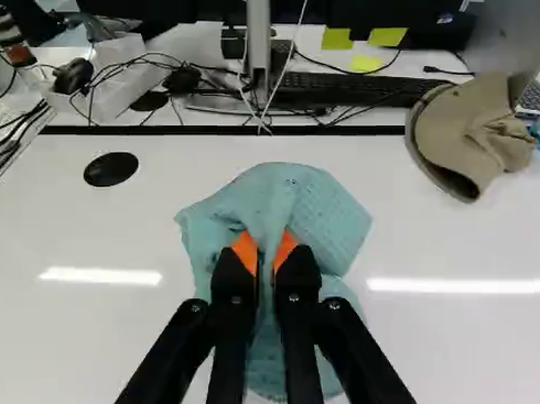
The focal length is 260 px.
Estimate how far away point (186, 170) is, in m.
0.458
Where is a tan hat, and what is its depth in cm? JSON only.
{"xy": [466, 139], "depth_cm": 47.5}
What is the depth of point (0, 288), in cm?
30.7
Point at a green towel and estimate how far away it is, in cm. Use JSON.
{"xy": [338, 227], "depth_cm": 17.6}
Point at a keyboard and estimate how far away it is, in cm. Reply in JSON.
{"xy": [302, 90], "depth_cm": 56.4}
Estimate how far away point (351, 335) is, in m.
0.108
